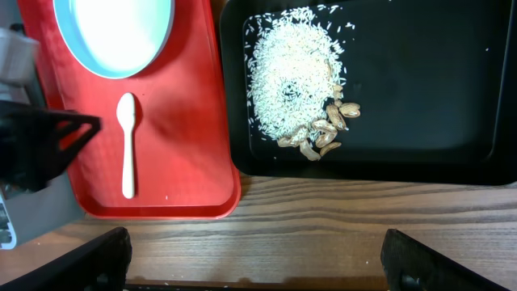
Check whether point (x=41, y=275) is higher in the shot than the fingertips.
No.

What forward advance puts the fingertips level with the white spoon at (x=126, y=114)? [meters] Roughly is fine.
0.28 metres along the approach axis.

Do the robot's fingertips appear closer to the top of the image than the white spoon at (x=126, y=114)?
No.

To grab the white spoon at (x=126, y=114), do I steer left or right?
For the white spoon at (x=126, y=114), it's left.

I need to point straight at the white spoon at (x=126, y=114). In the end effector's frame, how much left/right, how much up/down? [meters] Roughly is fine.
It's 0.18 metres left and 0.04 metres down in the gripper's frame.

